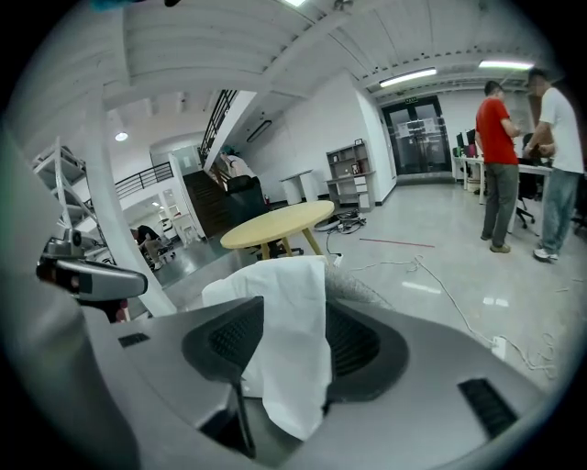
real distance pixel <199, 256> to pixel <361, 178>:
119 in.
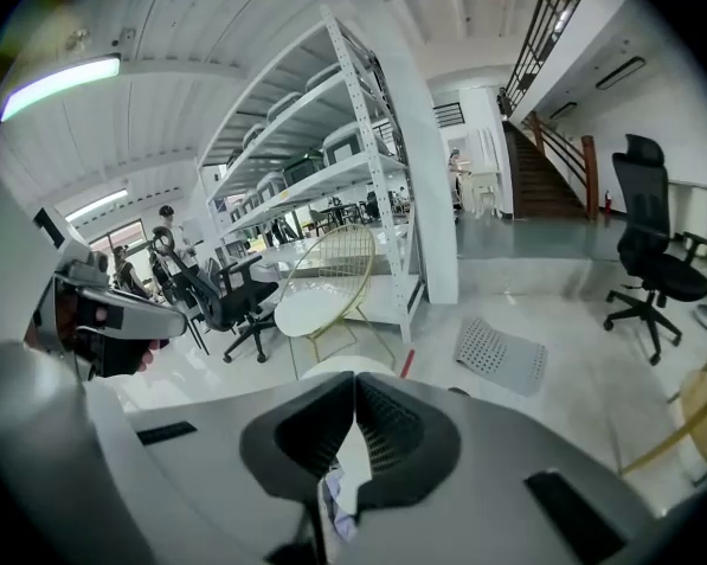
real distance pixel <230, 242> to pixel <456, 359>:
217 in.
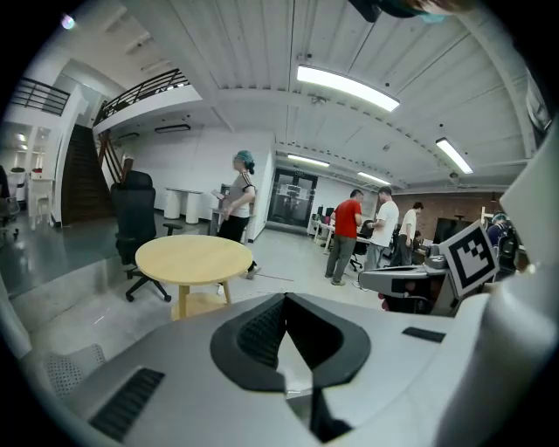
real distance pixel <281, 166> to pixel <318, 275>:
166 in.
